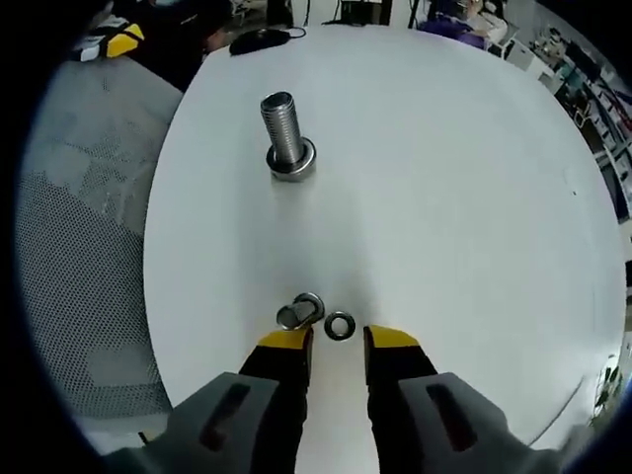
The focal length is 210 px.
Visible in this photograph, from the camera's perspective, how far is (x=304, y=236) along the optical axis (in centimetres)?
14.4

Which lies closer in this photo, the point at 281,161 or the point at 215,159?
the point at 281,161

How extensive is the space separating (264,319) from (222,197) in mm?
102

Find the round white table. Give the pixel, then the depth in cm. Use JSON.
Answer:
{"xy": [475, 197], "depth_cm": 15.1}

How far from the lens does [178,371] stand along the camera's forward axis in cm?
11.2

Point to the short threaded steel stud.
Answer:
(298, 311)

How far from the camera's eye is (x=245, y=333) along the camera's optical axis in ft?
0.410

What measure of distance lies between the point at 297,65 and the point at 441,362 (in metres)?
0.363

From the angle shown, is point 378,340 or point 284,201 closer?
point 378,340

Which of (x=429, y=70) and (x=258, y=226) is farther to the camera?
(x=429, y=70)

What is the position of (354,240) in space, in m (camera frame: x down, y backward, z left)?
(0.003, -0.142, -0.017)

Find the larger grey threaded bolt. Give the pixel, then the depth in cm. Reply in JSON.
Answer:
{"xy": [286, 138], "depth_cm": 11.8}

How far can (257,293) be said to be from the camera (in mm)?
133

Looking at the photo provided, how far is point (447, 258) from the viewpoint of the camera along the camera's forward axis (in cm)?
13.7

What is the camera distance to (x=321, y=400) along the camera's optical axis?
0.111m

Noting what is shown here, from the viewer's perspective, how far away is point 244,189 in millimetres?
156

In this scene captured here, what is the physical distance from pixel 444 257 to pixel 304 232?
10.5 centimetres

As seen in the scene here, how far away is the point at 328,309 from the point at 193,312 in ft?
0.344

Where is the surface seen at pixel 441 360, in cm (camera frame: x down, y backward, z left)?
(9.1, -11.6, -8.2)

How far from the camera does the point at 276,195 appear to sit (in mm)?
153

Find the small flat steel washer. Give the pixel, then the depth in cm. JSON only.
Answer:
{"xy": [341, 325], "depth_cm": 12.6}
